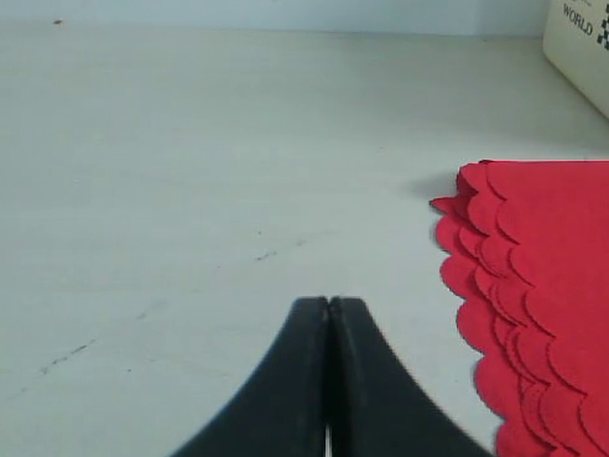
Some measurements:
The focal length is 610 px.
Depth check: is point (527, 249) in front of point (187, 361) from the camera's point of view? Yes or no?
no
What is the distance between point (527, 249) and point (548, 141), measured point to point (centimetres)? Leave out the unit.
14.4
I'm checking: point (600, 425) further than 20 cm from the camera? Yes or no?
yes
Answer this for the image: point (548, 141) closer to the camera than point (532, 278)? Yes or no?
no
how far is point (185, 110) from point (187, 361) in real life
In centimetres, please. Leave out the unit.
25.1
